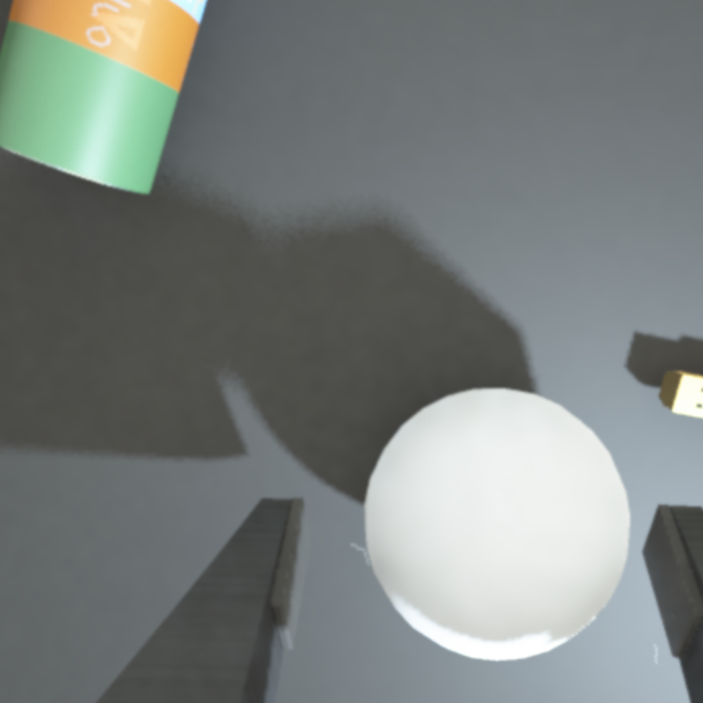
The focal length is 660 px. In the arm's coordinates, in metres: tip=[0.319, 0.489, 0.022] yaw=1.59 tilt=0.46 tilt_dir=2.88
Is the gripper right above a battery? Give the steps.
Battery: pixel (101, 46)
Going straight down, the gripper lands at: (455, 476)
Offset right in the picture ≈ -0.060 m
Offset up in the picture ≈ 0.080 m
Picture right, in the arm's axes = (cos(yaw), sin(yaw)) = (cos(1.59), sin(1.59)) = (-0.019, 1.000)
Picture up, in the arm's axes = (-sin(yaw), cos(yaw)) = (-1.000, -0.019)
Move = offset right * picture right + offset up * picture up = -0.060 * (-0.019, 1.000) + 0.080 * (-1.000, -0.019) = (-0.079, -0.062) m
Goal = tip + move = (0.319, 0.489) + (-0.079, -0.062) = (0.240, 0.427) m
Distance to move = sqrt((-0.079)^2 + (-0.062)^2) = 0.100 m
Lined up (within 0.02 m)? 0.100 >= 0.02, so no
